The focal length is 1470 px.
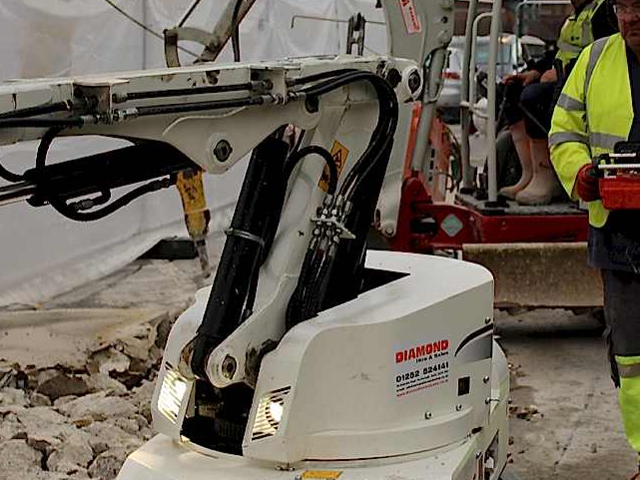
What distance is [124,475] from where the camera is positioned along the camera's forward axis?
390cm

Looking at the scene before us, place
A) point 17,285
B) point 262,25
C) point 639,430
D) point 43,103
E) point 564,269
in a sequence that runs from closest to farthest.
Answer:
point 43,103 < point 639,430 < point 564,269 < point 17,285 < point 262,25

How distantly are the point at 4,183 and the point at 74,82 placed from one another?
6.67 m

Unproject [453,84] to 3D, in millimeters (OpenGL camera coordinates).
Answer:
(2370, 2763, -25989)

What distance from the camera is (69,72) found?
11.0 meters

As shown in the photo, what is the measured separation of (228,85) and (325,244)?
65 cm

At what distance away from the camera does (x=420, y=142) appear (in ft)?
27.1

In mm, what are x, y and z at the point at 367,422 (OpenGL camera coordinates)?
(126, -482, -3876)

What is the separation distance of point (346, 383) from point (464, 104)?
226 inches

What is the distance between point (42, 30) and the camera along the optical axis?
1048 centimetres

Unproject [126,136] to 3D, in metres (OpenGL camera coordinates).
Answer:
(-0.45, 0.24, -3.45)

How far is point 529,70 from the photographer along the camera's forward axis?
29.9 feet

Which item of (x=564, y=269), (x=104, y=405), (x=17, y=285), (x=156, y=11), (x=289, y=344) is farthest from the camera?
(x=156, y=11)

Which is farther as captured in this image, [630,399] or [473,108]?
[473,108]

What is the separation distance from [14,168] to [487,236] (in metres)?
3.24

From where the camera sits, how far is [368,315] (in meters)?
3.96

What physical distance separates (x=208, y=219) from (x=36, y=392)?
423 cm

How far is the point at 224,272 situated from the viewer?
3.98 meters

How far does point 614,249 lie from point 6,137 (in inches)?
116

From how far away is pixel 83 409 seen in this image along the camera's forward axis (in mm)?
6858

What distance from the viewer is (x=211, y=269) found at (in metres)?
11.5

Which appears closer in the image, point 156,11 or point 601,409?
point 601,409

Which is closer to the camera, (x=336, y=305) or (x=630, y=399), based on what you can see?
(x=336, y=305)
